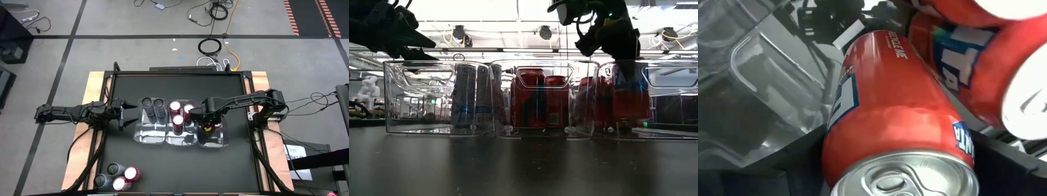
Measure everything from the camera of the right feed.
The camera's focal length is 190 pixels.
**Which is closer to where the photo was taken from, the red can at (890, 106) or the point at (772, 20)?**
The red can at (890, 106) is nearer the lens.

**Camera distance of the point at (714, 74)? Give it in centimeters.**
I'd say 18 cm.

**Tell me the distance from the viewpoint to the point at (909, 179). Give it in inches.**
It's 3 in away.

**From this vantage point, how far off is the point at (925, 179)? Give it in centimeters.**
Looks like 7 cm.

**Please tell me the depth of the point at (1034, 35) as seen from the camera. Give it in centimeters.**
7 cm or so.

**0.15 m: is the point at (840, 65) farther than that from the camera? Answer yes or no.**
Yes.

